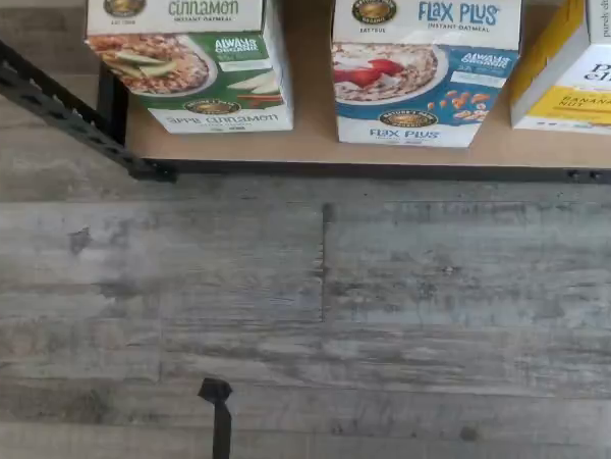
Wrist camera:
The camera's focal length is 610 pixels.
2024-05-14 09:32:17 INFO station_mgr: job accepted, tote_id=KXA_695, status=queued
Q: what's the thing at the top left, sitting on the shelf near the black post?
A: box of apple cinnamon instant oatmeal
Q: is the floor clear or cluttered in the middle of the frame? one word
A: clear
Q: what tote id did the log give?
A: KXA_695
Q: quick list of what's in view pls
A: food boxes, shelf with black metal frame, wood-look floor, black strip-like object at the bottom
Q: Next, the distance between the surface at (600, 202) and the blue box at (425, 62). Report lengths in inches.
A: 13.1
